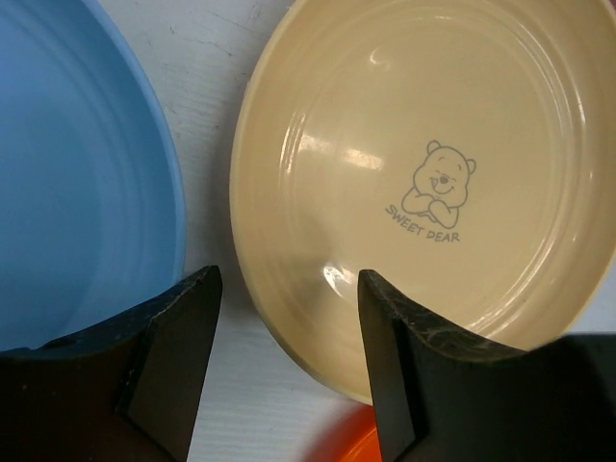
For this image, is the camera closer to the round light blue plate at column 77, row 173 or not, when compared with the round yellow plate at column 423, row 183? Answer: Yes.
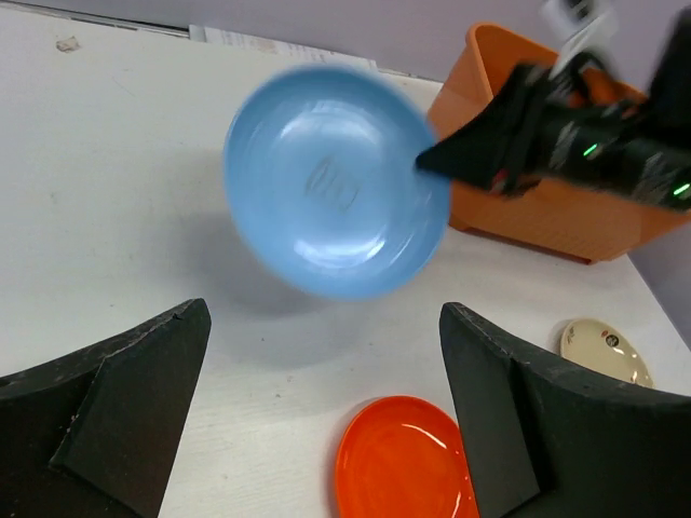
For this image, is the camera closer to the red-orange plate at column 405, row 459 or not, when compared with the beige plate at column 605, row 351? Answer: Yes.
